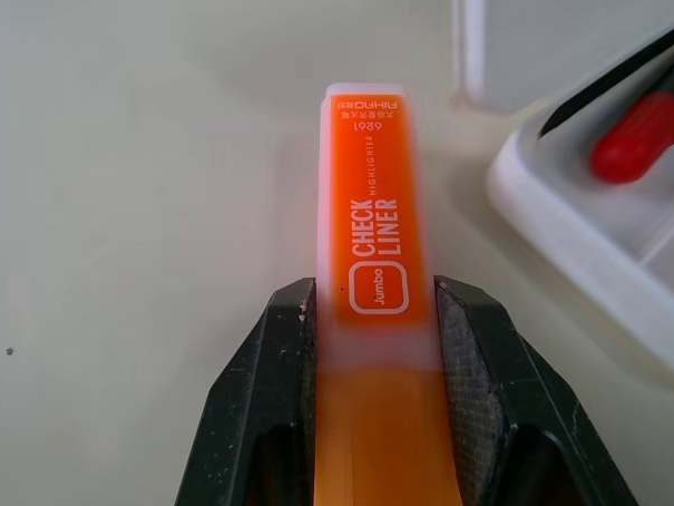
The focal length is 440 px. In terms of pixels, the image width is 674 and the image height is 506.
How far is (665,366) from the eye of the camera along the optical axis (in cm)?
11.1

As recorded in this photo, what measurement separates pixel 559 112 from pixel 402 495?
0.120 meters

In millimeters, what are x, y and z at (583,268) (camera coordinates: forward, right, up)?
(118, 66, -4)

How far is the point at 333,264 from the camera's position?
96 mm

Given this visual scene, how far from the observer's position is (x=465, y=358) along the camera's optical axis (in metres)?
0.075

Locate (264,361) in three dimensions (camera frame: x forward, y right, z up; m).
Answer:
(0.068, -0.011, -0.017)

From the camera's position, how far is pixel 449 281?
0.318 ft

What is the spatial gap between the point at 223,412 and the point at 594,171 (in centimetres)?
12.6

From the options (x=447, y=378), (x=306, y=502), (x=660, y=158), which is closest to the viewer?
(x=306, y=502)

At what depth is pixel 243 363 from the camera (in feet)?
0.227

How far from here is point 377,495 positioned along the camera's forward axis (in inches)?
3.00

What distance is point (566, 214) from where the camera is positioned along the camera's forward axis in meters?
0.121

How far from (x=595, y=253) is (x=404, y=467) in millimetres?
79

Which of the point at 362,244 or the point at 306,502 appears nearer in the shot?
the point at 306,502

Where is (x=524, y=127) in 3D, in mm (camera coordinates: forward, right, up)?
(128, 54, 37)

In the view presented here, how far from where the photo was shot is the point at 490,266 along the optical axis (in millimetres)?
118

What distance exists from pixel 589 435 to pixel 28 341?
0.399 feet

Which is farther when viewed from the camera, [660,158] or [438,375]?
[660,158]

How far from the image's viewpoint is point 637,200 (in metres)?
0.138

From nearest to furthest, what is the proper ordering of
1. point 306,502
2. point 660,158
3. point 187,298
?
point 306,502 → point 187,298 → point 660,158

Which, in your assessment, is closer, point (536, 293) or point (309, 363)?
point (309, 363)

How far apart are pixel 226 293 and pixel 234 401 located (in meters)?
0.049

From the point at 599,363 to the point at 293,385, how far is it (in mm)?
86
